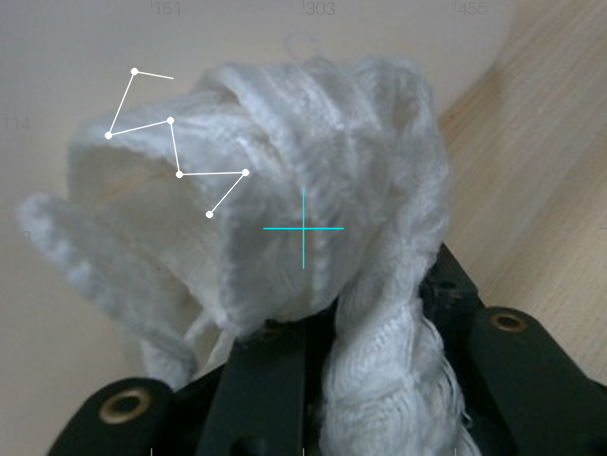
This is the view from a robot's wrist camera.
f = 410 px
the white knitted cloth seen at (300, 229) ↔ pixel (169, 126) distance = 2.5cm
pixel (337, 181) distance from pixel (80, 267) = 4.6cm
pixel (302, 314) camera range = 7.3cm
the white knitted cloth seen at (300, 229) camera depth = 6.5cm
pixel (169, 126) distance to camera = 6.4cm
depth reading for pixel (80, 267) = 7.3cm
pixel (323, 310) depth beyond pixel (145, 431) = 2.2cm
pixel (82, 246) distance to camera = 7.3cm
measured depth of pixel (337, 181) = 6.5cm
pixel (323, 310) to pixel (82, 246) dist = 4.4cm
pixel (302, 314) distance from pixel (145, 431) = 3.0cm
